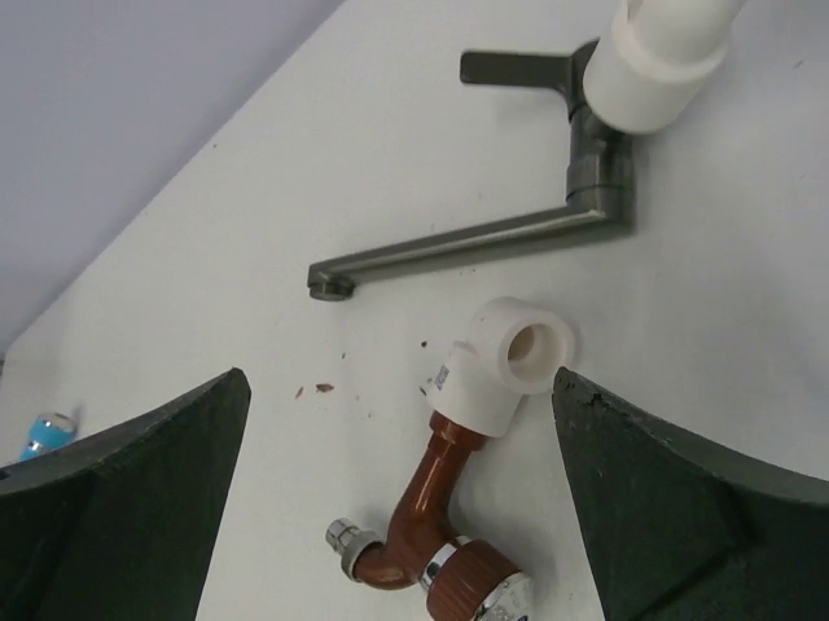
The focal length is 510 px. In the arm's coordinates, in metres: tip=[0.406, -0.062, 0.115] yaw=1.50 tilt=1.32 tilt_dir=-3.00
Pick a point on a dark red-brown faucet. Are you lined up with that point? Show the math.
Dark red-brown faucet: at (516, 346)
Going straight down, the gripper lands at: (547, 425)
Gap right in the image ≈ 0.002 m
Gap up in the image ≈ 0.029 m
Image right, in the arm's axes = (cos(yaw), sin(yaw)) = (cos(1.50), sin(1.50)) = (0.071, 0.997)
Image up, in the arm's axes = (-sin(yaw), cos(yaw)) = (-0.997, 0.071)
Move = gap right × image right + gap up × image up = 0.002 × (0.071, 0.997) + 0.029 × (-0.997, 0.071) = (-0.029, 0.004) m
Target = tip + move = (0.406, -0.062) + (-0.029, 0.004) = (0.377, -0.058) m
Length of the move = √((-0.029)² + 0.004²) = 0.029 m
Lined up (within 0.02 m)? 0.029 ≥ 0.02, so no
